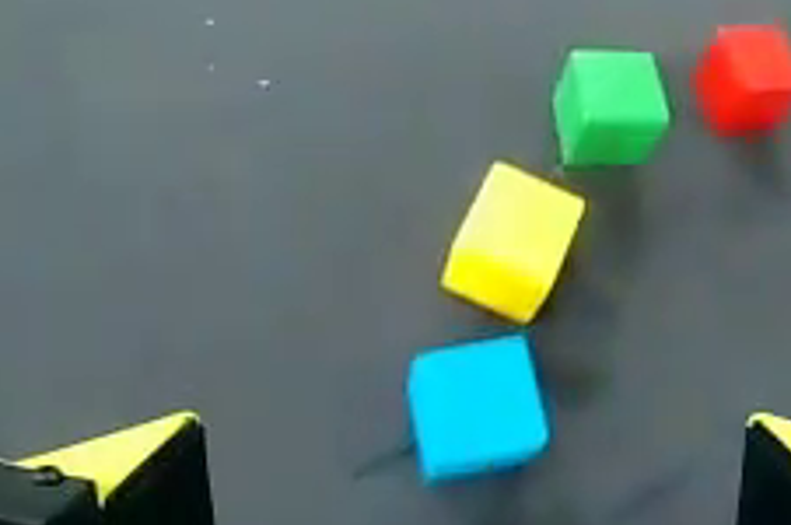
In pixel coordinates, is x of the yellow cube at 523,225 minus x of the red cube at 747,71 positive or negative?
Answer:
Negative.
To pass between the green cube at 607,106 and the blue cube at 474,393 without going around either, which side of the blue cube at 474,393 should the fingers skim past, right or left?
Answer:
Right.
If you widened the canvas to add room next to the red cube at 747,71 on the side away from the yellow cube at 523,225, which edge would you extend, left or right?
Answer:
Right.
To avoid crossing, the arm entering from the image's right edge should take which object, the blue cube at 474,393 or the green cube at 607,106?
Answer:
The green cube.
